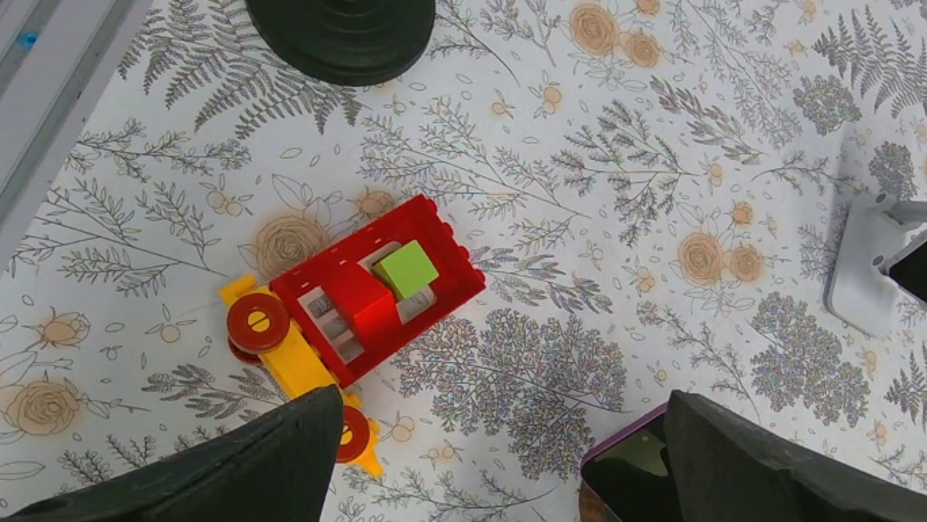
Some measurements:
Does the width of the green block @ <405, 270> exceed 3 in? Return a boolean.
False
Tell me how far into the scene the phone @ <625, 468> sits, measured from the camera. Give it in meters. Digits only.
0.299
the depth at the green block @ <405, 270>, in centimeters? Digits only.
32.0
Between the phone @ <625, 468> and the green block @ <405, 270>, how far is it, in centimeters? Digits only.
15.7
